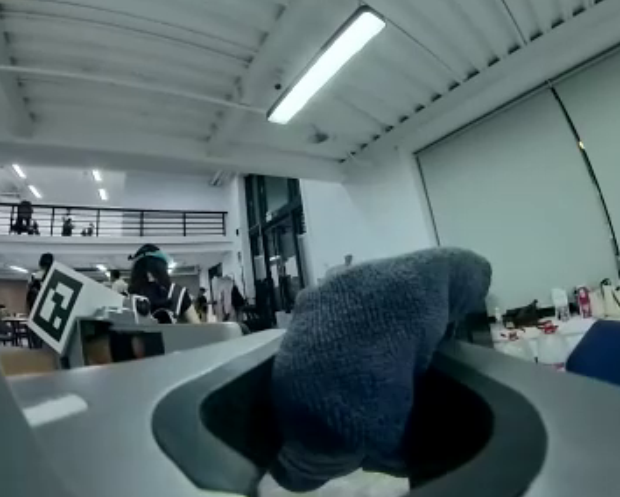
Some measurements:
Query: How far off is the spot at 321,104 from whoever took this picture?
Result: About 2.43 m.
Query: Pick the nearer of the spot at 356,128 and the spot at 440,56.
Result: The spot at 440,56.
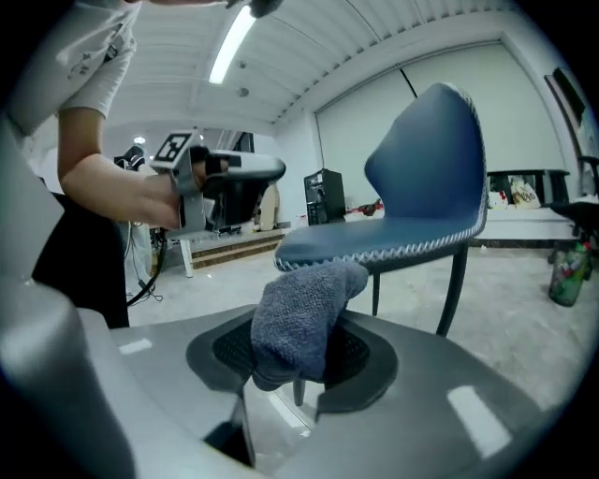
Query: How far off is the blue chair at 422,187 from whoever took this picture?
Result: About 0.29 m.
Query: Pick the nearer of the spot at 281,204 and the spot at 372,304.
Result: The spot at 372,304.
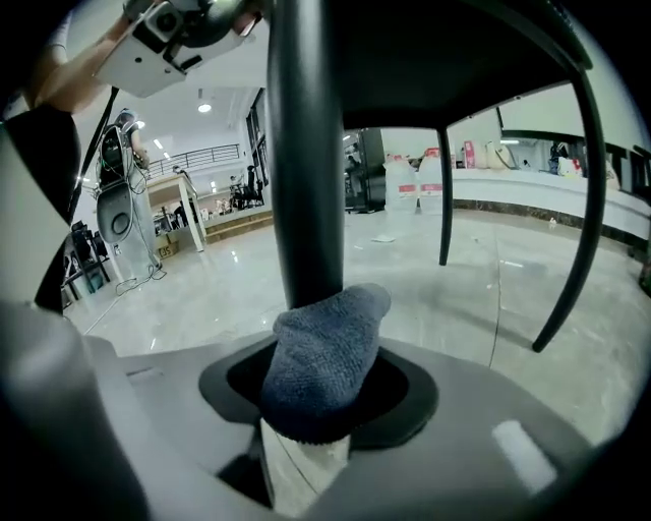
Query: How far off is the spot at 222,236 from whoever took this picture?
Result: About 1.56 m.
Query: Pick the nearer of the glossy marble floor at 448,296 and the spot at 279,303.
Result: The glossy marble floor at 448,296.
